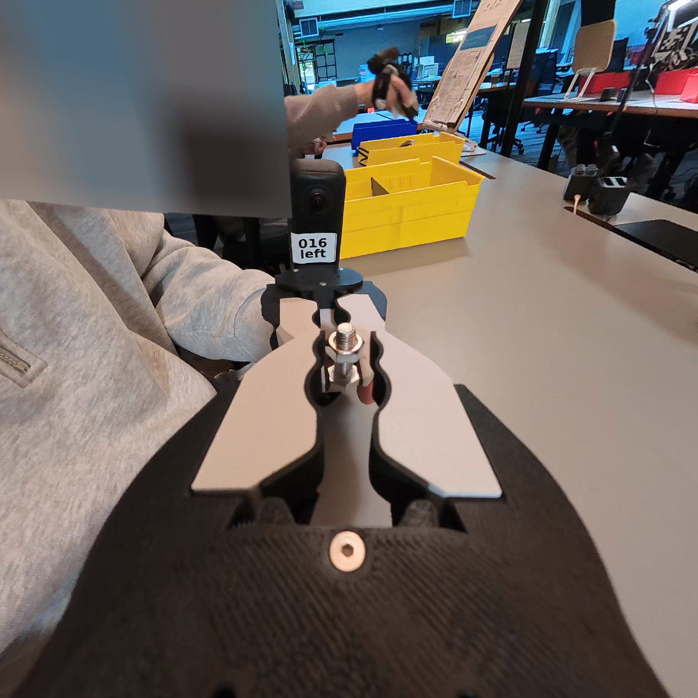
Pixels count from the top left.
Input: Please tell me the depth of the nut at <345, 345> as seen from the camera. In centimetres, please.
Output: 13.8 cm.
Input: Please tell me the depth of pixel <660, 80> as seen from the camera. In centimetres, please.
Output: 170.7 cm.
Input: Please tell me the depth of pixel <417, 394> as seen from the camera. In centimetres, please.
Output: 9.2 cm.
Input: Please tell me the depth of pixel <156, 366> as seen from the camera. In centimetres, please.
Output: 28.8 cm.
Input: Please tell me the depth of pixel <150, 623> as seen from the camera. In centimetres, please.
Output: 4.2 cm.
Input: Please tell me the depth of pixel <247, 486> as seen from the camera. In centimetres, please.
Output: 6.4 cm.
